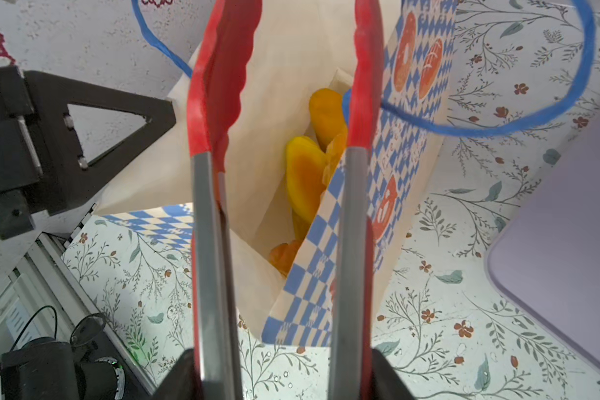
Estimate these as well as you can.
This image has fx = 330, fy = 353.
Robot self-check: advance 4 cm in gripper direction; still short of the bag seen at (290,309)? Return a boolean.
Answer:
true
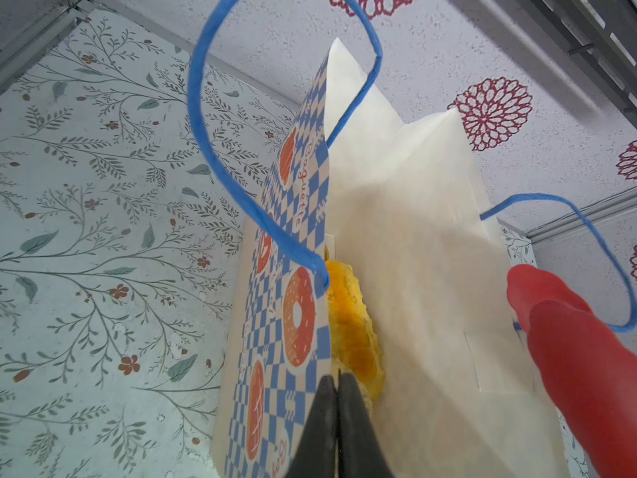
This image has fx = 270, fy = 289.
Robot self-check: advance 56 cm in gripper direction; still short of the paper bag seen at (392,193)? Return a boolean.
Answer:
false
